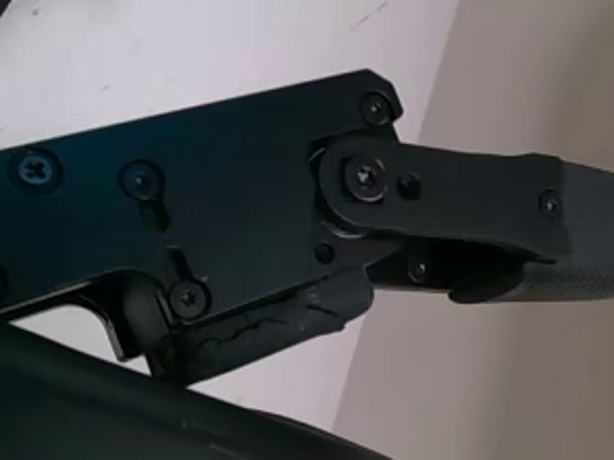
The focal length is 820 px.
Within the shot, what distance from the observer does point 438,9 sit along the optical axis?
2.809 feet

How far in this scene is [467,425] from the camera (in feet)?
2.42

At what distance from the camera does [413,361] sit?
2.577 feet

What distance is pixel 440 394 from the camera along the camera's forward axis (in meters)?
0.76

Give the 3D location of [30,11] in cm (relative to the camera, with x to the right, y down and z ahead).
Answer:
(-11.0, -8.7, 35.4)

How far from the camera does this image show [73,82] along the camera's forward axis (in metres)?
0.38

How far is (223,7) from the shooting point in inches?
18.86

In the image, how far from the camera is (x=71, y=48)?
0.38 meters

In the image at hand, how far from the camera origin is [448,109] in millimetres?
893

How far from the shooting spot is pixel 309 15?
22.76 inches
